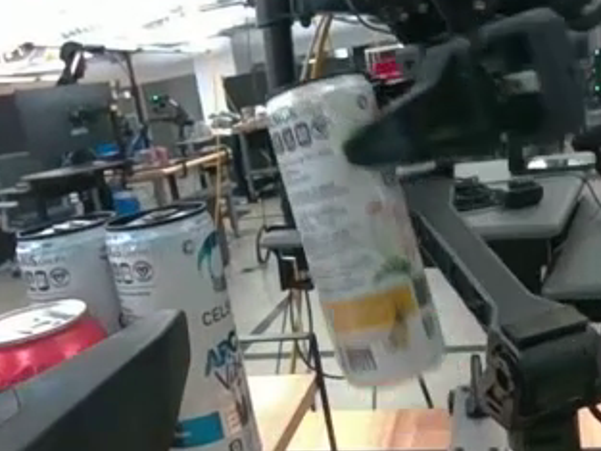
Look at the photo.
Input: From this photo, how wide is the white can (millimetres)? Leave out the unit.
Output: 54
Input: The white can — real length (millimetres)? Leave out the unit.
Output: 154
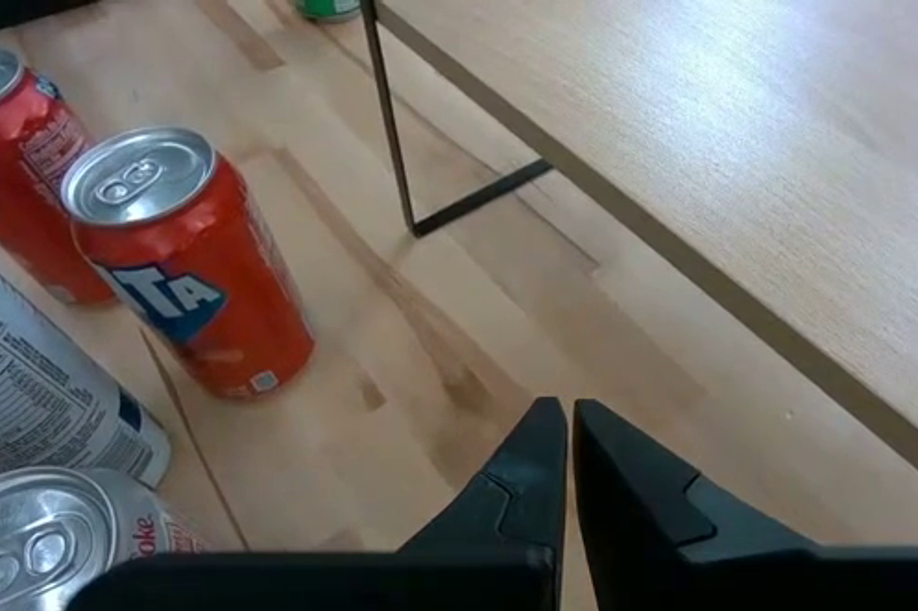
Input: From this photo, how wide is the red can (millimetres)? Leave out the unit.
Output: 63
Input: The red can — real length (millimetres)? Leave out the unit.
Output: 127
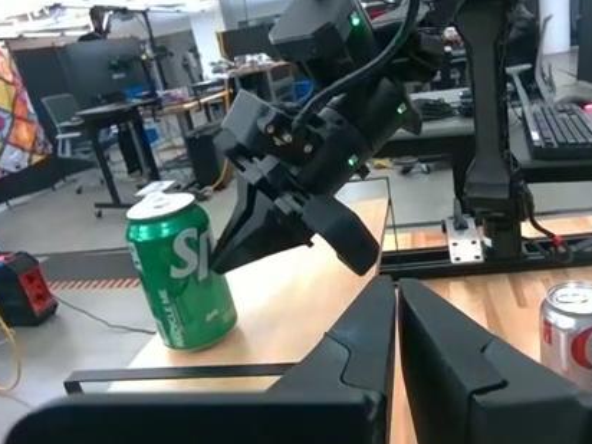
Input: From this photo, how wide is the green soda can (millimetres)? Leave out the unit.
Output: 52
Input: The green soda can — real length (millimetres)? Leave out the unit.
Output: 129
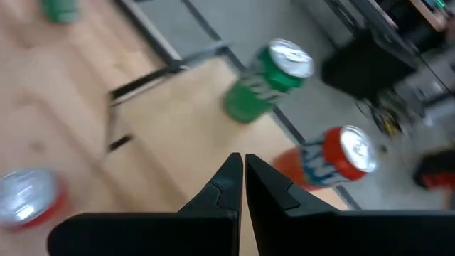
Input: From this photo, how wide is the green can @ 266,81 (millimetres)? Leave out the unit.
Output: 54
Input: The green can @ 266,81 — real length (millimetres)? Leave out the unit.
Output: 129
